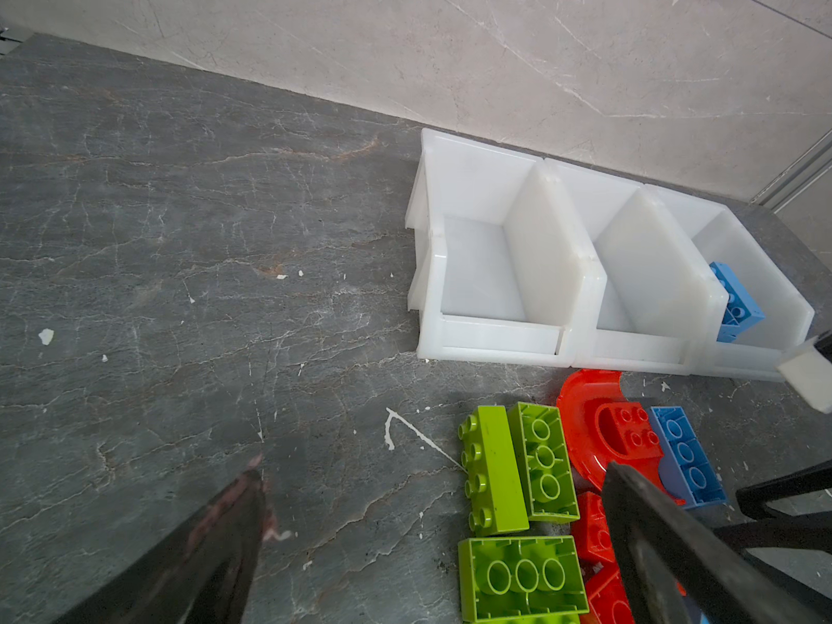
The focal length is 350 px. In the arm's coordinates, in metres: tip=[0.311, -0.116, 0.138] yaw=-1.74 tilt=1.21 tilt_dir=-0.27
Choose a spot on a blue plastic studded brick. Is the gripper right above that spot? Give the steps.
Blue plastic studded brick: pixel (687, 475)
Where the gripper would land: (373, 565)
Gap right in the picture ≈ 0.211 m
Gap up in the picture ≈ 0.049 m
Picture right, in the arm's axes = (cos(yaw), sin(yaw)) = (cos(-1.74), sin(-1.74)) = (-0.168, -0.986)
Picture up, in the arm's axes = (-sin(yaw), cos(yaw)) = (0.986, -0.168)
Move = gap right × picture right + gap up × picture up = 0.211 × (-0.168, -0.986) + 0.049 × (0.986, -0.168) = (0.013, -0.216) m
Goal = tip + move = (0.311, -0.116) + (0.013, -0.216) = (0.324, -0.332) m
Distance to move = √(0.013² + (-0.216)²) = 0.216 m
Lined up (within 0.02 m)? 0.216 ≥ 0.02, so no
